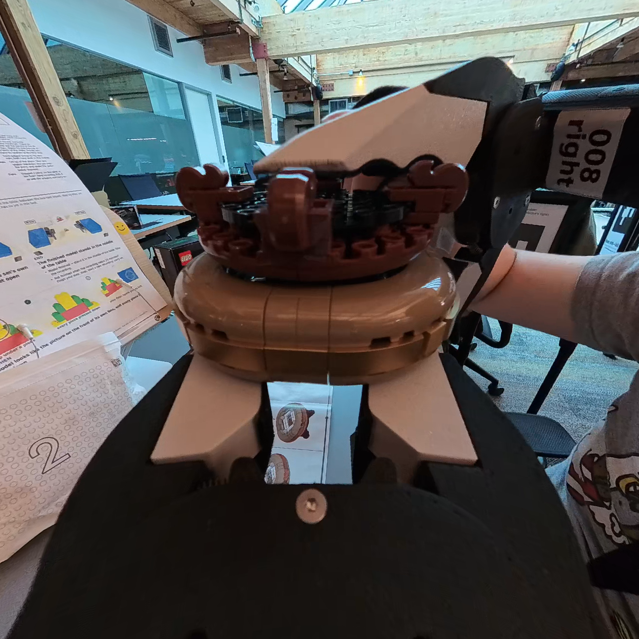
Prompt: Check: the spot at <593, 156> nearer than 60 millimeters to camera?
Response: Nope.

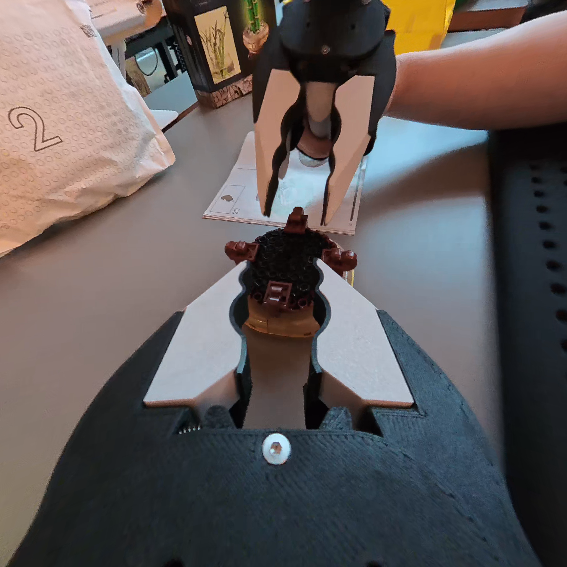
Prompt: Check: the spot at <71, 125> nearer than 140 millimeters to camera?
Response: Nope.

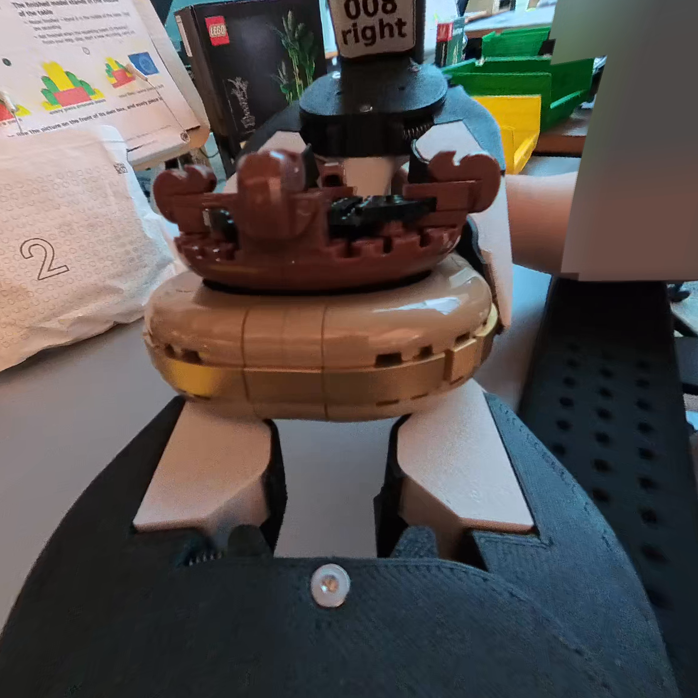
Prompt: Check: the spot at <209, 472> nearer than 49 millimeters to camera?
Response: Nope.

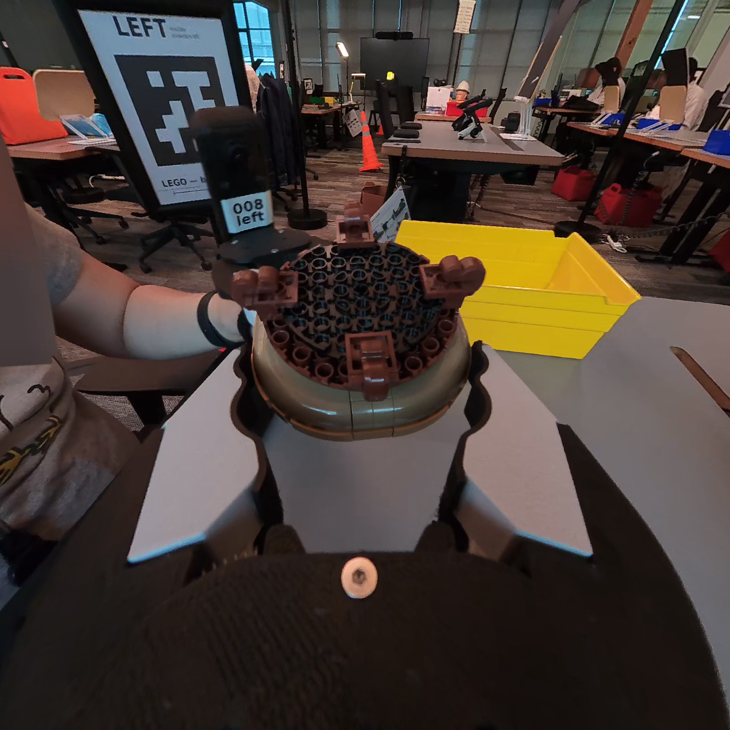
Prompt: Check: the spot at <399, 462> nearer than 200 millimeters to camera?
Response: Nope.

